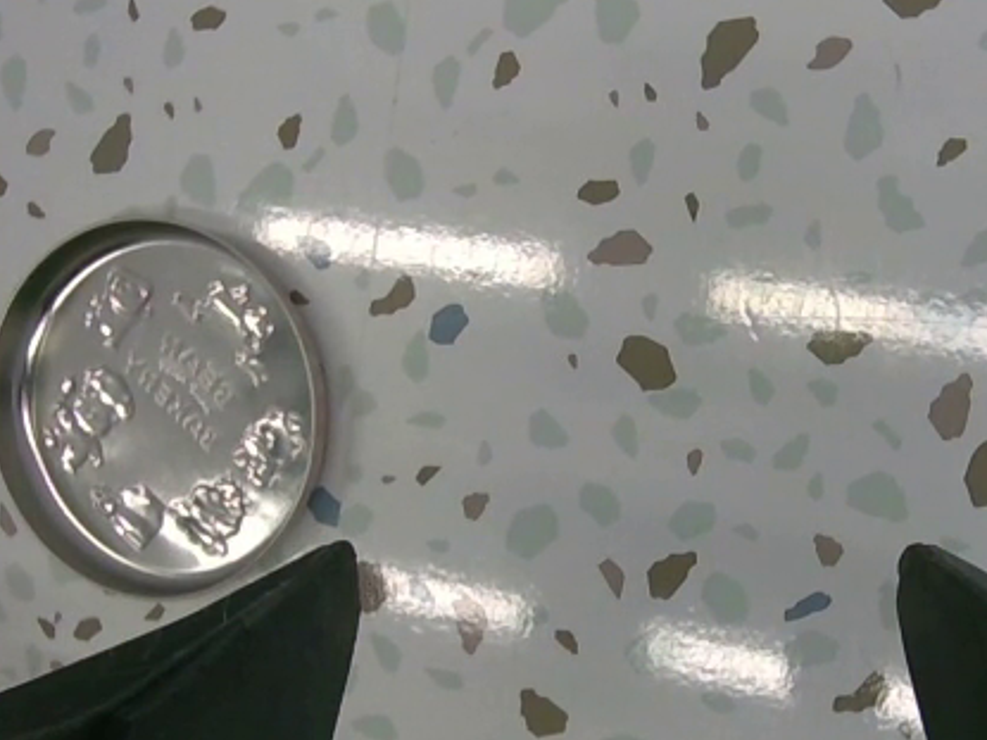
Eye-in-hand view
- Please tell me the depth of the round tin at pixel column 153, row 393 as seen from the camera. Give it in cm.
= 34.7
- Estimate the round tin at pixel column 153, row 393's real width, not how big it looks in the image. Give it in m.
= 0.135
